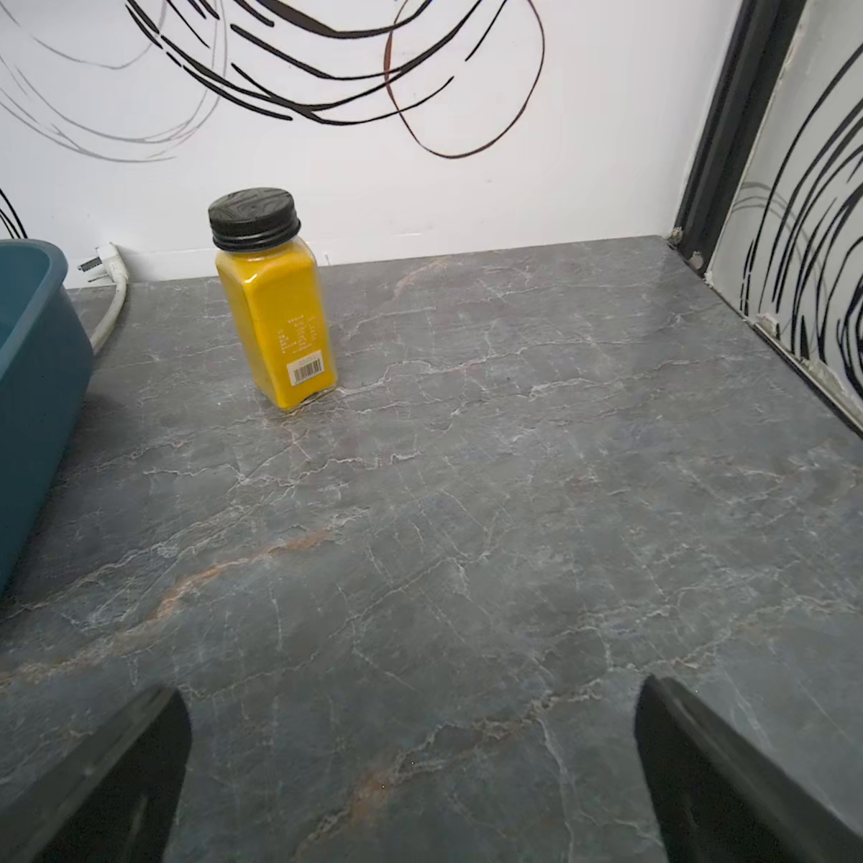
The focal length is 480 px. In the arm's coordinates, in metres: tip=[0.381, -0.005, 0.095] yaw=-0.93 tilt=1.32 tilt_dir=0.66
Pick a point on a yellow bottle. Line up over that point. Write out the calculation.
Yellow bottle: pixel (264, 262)
Spot straight below the gripper: (429, 824)
Error right in the image ≈ -0.073 m
Error up in the image ≈ 0.189 m
Image right, in the arm's axes = (cos(yaw), sin(yaw)) = (cos(-0.93), sin(-0.93)) = (0.598, -0.802)
Image up, in the arm's axes = (-sin(yaw), cos(yaw)) = (0.802, 0.598)
Move = error right · image right + error up · image up = -0.073 · (0.598, -0.802) + 0.189 · (0.802, 0.598) = (0.108, 0.172) m
Target = tip + move = (0.381, -0.005) + (0.108, 0.172) = (0.489, 0.167) m
Length of the move = √(0.108² + 0.172²) = 0.203 m
Lined up to begin with (within 0.02 m)? 0.203 ≥ 0.02, so no
